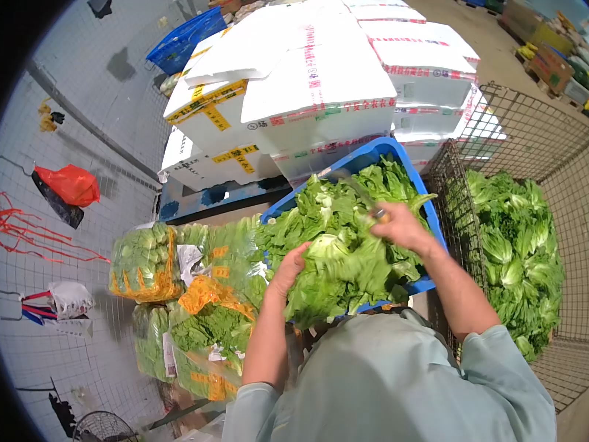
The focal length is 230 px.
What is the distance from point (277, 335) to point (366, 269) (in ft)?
0.714

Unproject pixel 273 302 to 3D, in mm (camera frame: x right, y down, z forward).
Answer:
(-46, 163, 434)

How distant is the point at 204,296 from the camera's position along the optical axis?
73.1cm

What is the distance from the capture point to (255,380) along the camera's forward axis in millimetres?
340

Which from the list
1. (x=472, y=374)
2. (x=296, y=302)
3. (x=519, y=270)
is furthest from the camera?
(x=519, y=270)

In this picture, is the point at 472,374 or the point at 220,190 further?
the point at 220,190

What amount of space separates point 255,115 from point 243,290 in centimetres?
75.9

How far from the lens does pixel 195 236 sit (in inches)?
48.32

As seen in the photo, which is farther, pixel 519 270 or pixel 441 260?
pixel 519 270

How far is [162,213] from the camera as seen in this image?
1.856 metres

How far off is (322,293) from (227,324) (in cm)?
70.6

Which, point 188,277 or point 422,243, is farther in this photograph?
point 188,277

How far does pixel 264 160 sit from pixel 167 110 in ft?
2.794

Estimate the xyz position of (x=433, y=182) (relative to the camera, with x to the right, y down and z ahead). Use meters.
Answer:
(0.803, -0.241, 1.135)

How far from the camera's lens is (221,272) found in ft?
3.606

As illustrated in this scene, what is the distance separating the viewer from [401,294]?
54.3 centimetres

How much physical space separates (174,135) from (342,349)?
5.476ft

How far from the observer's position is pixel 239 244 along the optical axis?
3.690 feet

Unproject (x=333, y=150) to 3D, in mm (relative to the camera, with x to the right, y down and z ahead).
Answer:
(141, -267, 820)

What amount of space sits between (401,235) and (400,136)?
73.8cm

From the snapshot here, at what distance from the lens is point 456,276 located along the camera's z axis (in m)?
0.302

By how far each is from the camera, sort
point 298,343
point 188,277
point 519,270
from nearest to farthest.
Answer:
point 519,270, point 298,343, point 188,277

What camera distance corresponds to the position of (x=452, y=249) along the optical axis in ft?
3.042
